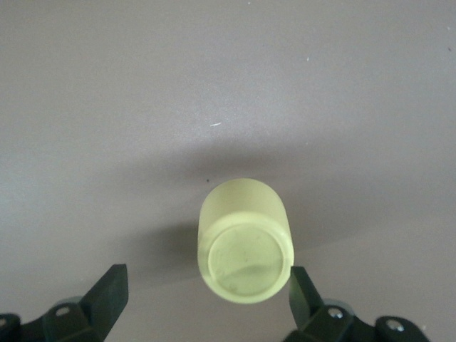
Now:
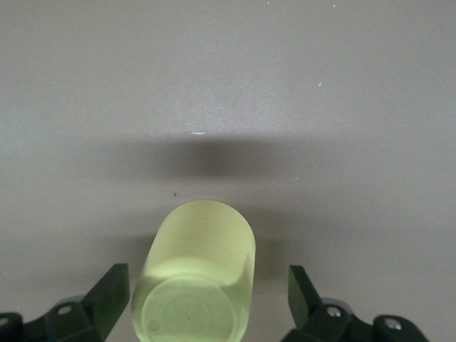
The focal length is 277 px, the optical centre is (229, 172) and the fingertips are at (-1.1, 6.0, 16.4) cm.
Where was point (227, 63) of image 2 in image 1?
[226, 60]
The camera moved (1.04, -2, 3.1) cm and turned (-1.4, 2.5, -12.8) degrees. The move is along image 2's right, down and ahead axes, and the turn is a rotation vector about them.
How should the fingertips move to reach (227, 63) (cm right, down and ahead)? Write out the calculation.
In image 1: (226, 60)
Lens distortion: small
Without the rotation = (226, 60) rotated by (1.4, -2.5, 12.8) degrees = (240, 53)
Parallax in x = 240 - 227 = 13 px
Pixels from centre = 240 - 229 = 11 px
Depth = (focal length · move right - pixels from centre · move ahead) / parallax = (277 · 1.04 - 11 · 3.1) / 13 = (288.08 - 34.1) / 13 = 253.98 / 13 = 19.5 cm
Right of the camera = (x - centre x) · depth / focal length = (227 - 229) · 19.5 / 277 = -0.1 cm
Down from the camera = (y - centre y) · depth / focal length = (63 - 172) · 19.5 / 277 = -7.7 cm
From the fingertips = (right, down, depth) - fingertips = (-0.1, -7.7, 19.5) - (-1.1, 6.0, 16.4) = (1.0, -13.7, 3.1) cm
Between the fingers? no
